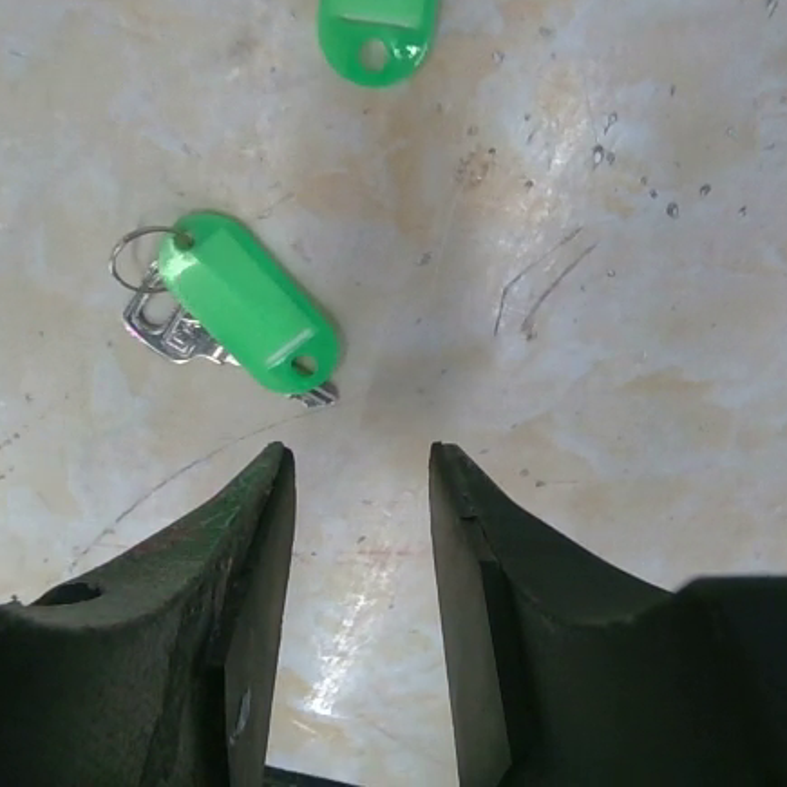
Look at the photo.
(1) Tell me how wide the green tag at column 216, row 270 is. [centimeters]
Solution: It's about 2.2 cm across.
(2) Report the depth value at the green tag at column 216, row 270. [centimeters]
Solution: I'd estimate 15.6 cm.
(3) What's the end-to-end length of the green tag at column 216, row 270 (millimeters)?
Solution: Around 48 mm long.
